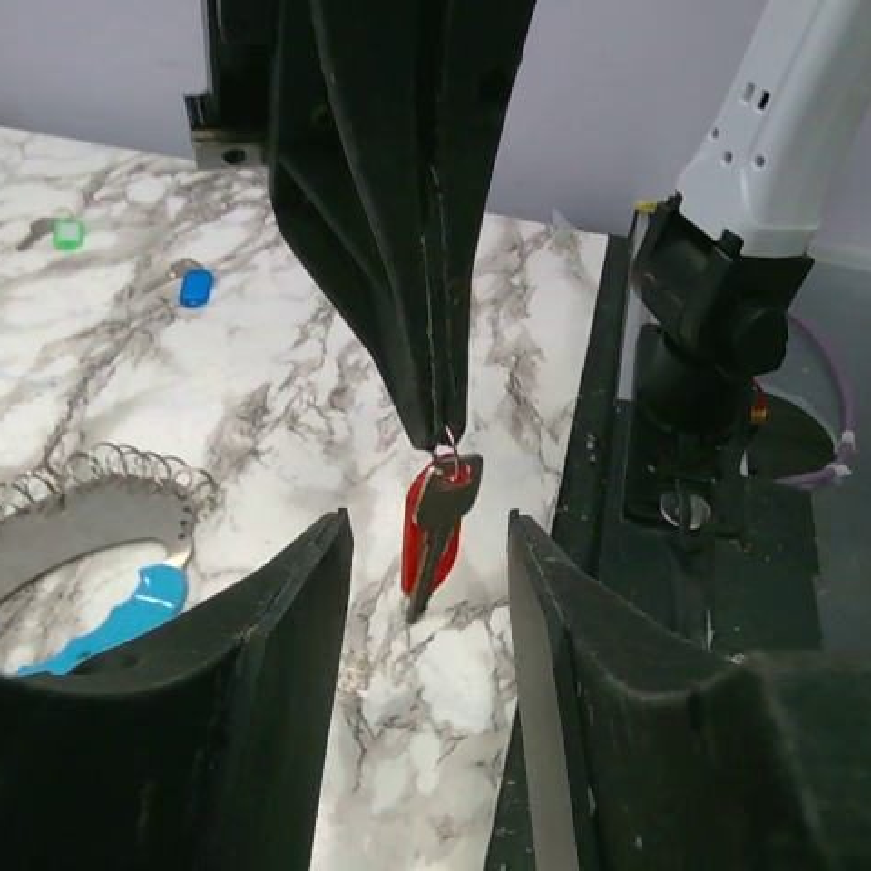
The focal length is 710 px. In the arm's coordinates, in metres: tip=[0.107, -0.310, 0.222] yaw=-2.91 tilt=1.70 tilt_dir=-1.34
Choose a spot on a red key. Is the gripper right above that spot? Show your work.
Red key: pixel (436, 523)
Going straight down, the gripper lands at: (417, 860)
Error right in the picture ≈ 0.002 m
Error up in the picture ≈ 0.028 m
Picture right, in the arm's axes = (cos(yaw), sin(yaw)) = (cos(-2.91), sin(-2.91)) = (-0.973, -0.230)
Picture up, in the arm's axes = (-sin(yaw), cos(yaw)) = (0.230, -0.973)
Move = error right * picture right + error up * picture up = 0.002 * (-0.973, -0.230) + 0.028 * (0.230, -0.973) = (0.004, -0.028) m
Goal = tip + move = (0.107, -0.310) + (0.004, -0.028) = (0.111, -0.338) m
Length of the move = sqrt(0.004^2 + (-0.028)^2) = 0.028 m
Lined up (within 0.02 m)? 0.028 >= 0.02, so no
